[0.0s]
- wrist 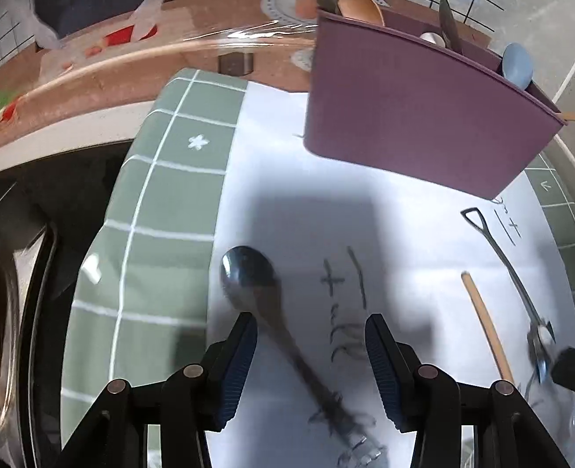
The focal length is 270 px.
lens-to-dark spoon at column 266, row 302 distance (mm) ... 132
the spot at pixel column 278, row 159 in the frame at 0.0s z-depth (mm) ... 183
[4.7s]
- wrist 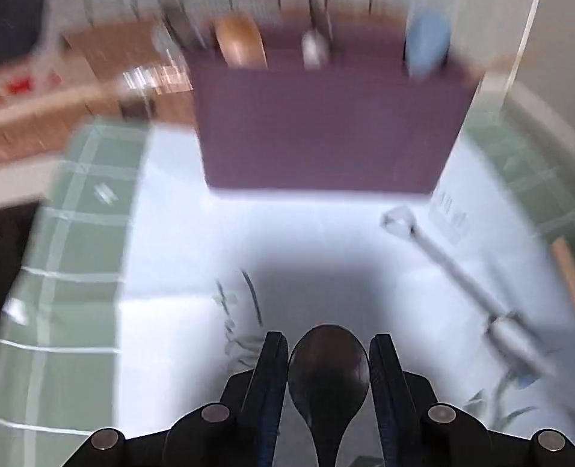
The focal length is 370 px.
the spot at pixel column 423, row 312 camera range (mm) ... 205
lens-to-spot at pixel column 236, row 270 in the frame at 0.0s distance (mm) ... 138
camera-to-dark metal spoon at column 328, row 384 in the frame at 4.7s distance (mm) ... 104
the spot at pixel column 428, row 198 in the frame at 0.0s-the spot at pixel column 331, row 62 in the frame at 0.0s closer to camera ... spot at pixel column 331, row 62 in the frame at 0.0s
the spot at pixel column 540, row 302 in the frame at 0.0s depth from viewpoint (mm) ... 137
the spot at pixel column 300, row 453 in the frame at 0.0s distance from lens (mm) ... 94
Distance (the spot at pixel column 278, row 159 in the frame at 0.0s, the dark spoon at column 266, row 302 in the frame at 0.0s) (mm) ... 100
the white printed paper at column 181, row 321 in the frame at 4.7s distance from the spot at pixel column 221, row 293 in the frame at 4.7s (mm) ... 29
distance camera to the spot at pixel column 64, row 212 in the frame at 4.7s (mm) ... 227
